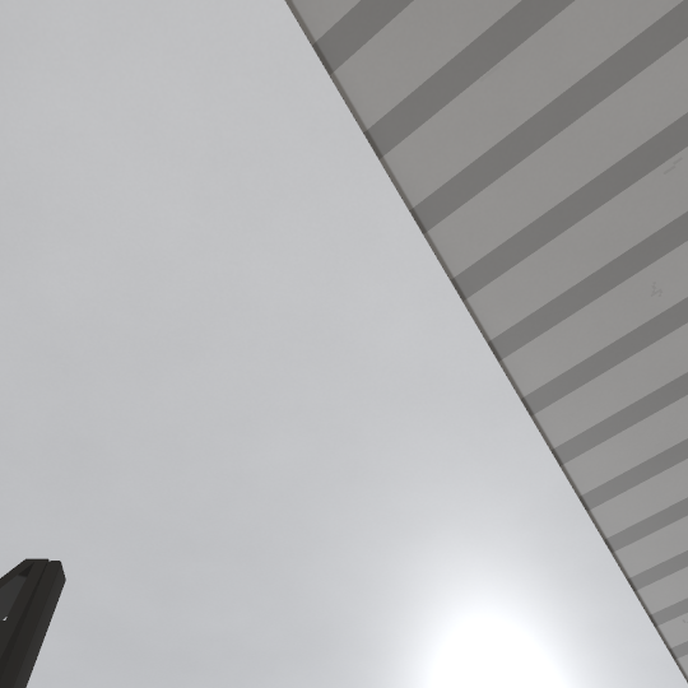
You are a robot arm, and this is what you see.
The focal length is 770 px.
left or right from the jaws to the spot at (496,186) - Right.
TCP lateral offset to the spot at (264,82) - 2.4 cm to the left.
